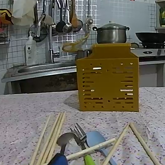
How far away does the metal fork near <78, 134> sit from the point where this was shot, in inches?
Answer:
14.1 in or so.
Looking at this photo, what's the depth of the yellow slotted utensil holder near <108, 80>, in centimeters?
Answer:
Looks like 45.1 cm.
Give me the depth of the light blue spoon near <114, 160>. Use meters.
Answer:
It's 0.264 m away.
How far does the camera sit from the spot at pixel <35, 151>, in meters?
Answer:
I'd say 0.314 m.
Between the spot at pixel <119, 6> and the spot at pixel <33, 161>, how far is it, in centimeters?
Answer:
Straight line: 184.0 cm.
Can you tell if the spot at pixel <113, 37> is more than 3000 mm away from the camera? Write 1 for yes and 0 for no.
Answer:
0
